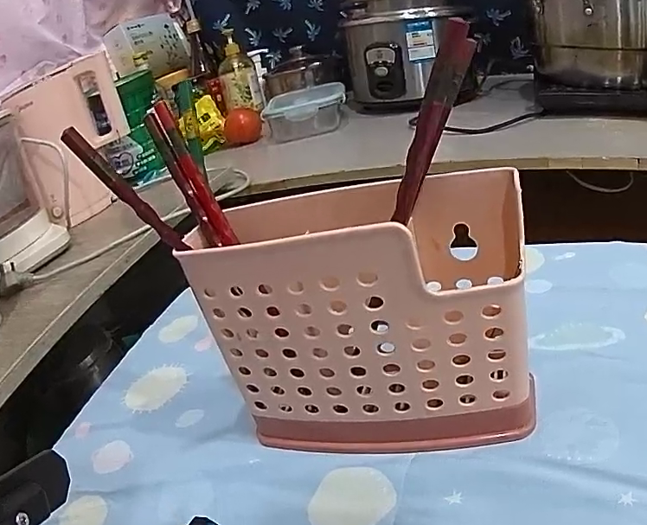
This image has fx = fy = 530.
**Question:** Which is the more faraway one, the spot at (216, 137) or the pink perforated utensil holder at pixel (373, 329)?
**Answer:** spot at (216, 137)

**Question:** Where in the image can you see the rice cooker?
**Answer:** (399, 44)

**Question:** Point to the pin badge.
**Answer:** Pin badge not found

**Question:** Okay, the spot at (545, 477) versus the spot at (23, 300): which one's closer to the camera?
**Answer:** spot at (545, 477)

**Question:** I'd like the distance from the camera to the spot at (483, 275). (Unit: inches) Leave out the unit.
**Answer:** 12.1

